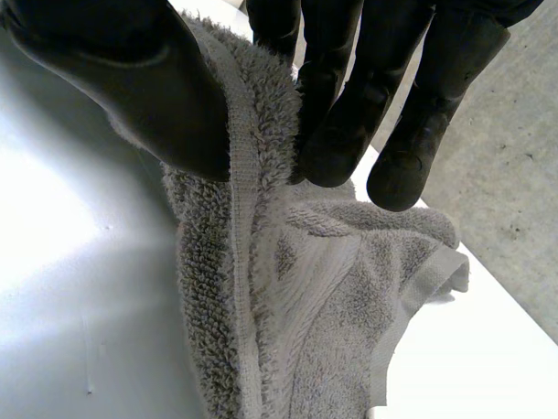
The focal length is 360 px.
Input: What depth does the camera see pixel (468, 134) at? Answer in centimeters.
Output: 60.4cm.
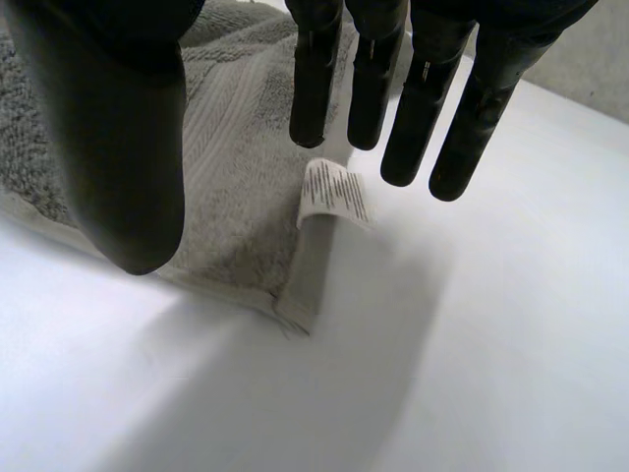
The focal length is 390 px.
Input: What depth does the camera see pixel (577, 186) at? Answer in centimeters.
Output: 40.3cm.
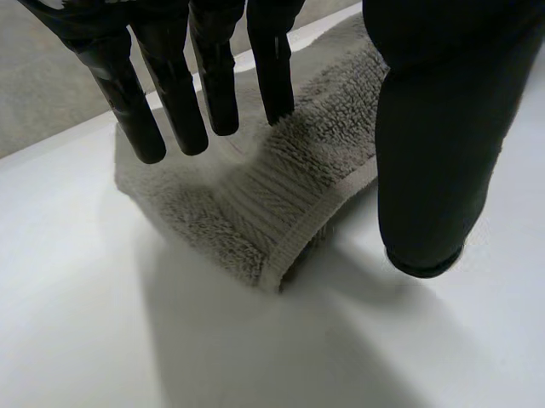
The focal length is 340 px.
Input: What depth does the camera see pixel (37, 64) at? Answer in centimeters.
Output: 57.5cm.
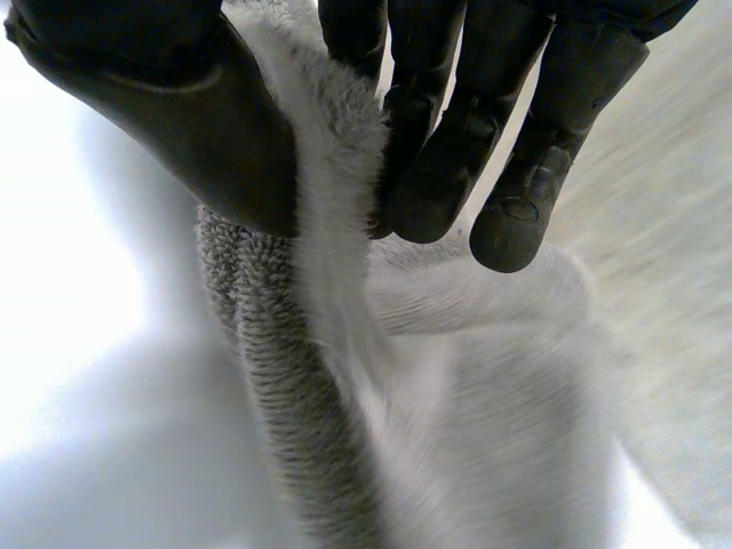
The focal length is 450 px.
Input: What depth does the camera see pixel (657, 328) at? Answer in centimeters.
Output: 54.4cm.
